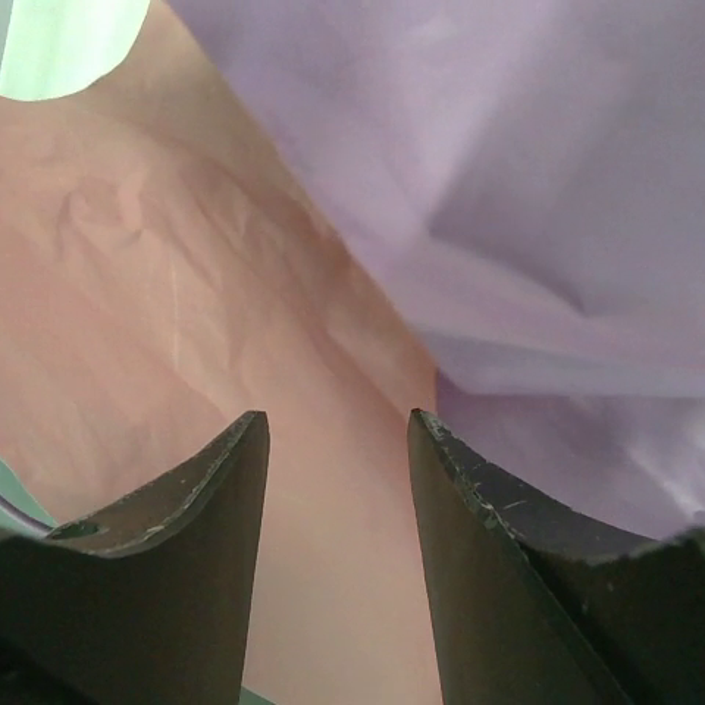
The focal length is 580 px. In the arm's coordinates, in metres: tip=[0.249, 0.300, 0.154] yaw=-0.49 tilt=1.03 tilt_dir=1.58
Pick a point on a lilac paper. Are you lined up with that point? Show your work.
Lilac paper: at (564, 179)
Going straight down, the gripper lands at: (528, 384)
Gap right in the image ~ 0.016 m
Gap up in the image ~ 0.088 m
Image right, in the arm's axes = (cos(yaw), sin(yaw)) = (cos(-0.49), sin(-0.49)) = (0.882, -0.471)
Image up, in the arm's axes = (-sin(yaw), cos(yaw)) = (0.471, 0.882)
Move = gap right * image right + gap up * image up = 0.016 * (0.882, -0.471) + 0.088 * (0.471, 0.882) = (0.056, 0.070) m
New position = tip + move = (0.249, 0.300) + (0.056, 0.070) = (0.305, 0.370) m
Distance to move = sqrt(0.056**2 + 0.070**2) = 0.090 m
Lined up (within 0.02 m)? 0.090 >= 0.02, so no
